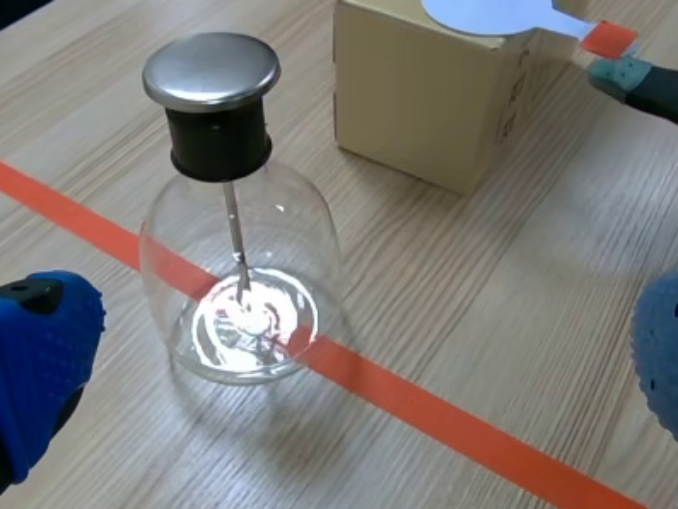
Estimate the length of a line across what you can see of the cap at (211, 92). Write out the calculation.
Physical size ≈ 5.5 cm
Edge pixels: (211, 33), (211, 181)
Apparent size = 181 − 33 = 148 px
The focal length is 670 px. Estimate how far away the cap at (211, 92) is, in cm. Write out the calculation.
Depth = focal length × physical size / apparent size = 670 × 5.5 / 148 = 24.9 cm
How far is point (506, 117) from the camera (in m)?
0.400
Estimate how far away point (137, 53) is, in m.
0.532
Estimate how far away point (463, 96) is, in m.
0.360
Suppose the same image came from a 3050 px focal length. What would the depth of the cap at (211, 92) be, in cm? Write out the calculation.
Depth = focal length × physical size / apparent size = 3050 × 5.5 / 148 = 113.3 cm
